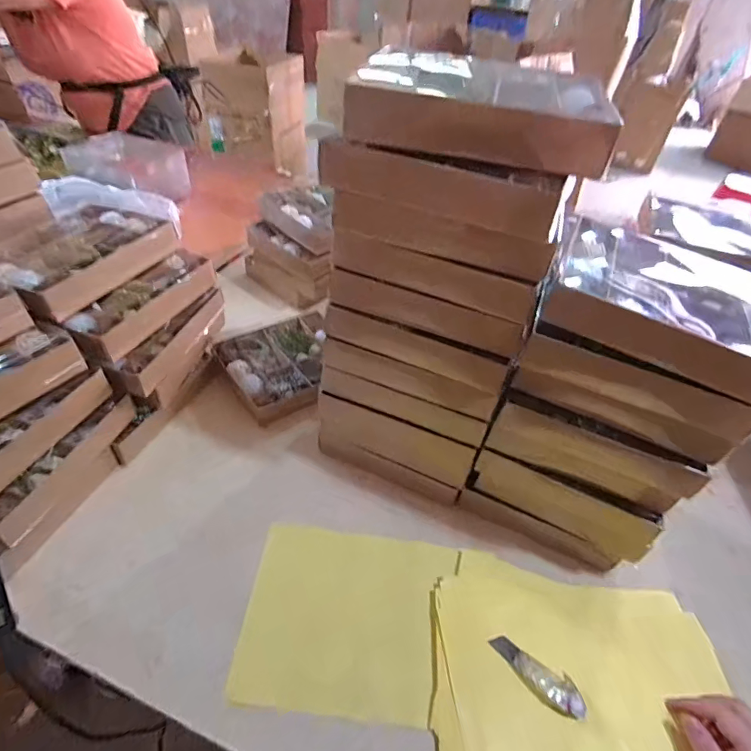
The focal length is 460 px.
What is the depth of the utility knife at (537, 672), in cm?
47.5
